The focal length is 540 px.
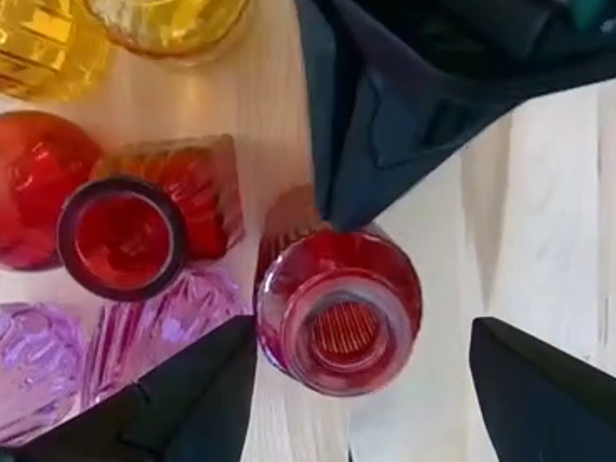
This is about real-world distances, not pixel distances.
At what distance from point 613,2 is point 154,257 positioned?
5.44 inches

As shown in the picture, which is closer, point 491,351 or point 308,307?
point 491,351

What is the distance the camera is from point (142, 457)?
0.182ft

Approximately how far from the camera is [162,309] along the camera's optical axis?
0.787ft

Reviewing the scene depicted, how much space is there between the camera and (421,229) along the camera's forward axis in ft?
1.054

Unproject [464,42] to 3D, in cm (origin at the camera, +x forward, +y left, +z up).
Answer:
(10.6, -3.1, 3.7)

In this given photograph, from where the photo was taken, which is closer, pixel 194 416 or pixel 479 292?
pixel 194 416

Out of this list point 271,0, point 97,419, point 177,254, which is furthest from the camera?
point 271,0

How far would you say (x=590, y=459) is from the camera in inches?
2.63

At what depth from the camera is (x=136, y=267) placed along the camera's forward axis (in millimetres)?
173

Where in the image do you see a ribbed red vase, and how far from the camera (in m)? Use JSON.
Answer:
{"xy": [339, 312], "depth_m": 0.150}

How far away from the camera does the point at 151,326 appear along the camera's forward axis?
0.784 feet

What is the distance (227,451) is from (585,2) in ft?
0.314

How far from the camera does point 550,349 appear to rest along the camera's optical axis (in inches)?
3.49

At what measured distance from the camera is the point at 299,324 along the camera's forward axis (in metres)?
0.148

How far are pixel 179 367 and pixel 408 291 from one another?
9.1 cm

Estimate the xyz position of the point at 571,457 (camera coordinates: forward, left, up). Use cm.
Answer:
(7.1, -3.6, -3.1)

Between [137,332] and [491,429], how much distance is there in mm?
182
